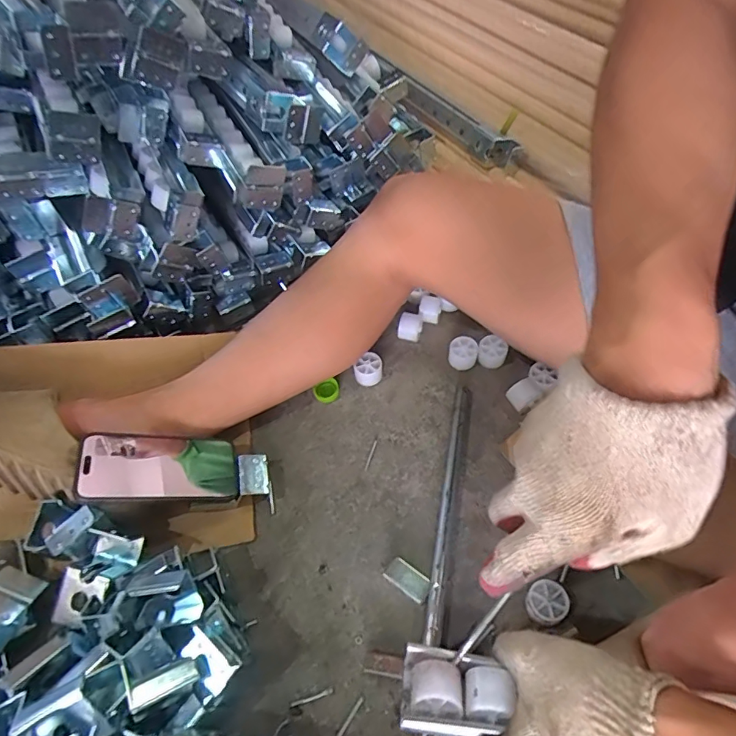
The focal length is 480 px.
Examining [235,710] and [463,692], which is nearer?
[463,692]

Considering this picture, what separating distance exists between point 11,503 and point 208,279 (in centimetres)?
33.8

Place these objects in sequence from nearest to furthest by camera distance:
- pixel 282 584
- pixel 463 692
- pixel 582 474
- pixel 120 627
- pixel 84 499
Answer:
pixel 582 474 < pixel 463 692 < pixel 120 627 < pixel 84 499 < pixel 282 584

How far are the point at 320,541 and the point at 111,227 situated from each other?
1.362 feet

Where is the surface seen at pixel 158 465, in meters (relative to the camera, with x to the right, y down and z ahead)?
(-0.206, 0.096, 0.473)

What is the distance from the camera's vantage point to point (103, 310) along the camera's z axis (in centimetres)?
56.4

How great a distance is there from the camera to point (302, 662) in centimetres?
44.0

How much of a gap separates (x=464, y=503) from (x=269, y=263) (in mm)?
377

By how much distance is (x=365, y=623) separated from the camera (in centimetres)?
45.4

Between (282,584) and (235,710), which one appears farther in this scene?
(282,584)

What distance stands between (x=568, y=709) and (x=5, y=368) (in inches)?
22.95

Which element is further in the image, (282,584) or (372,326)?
(372,326)

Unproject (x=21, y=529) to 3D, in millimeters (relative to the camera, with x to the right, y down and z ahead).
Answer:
(-378, 176, 524)

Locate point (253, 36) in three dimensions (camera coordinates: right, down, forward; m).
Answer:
(-0.144, -0.415, 0.602)

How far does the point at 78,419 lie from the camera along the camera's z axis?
0.494m

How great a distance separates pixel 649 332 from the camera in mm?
221

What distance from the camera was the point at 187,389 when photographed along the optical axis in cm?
52.7

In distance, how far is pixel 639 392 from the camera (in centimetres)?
21.4

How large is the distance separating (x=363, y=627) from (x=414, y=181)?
45.7cm

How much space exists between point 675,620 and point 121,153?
764mm

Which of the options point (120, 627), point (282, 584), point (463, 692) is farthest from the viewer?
point (282, 584)

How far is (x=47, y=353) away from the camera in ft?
1.725

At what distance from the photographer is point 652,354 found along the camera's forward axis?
0.217 m
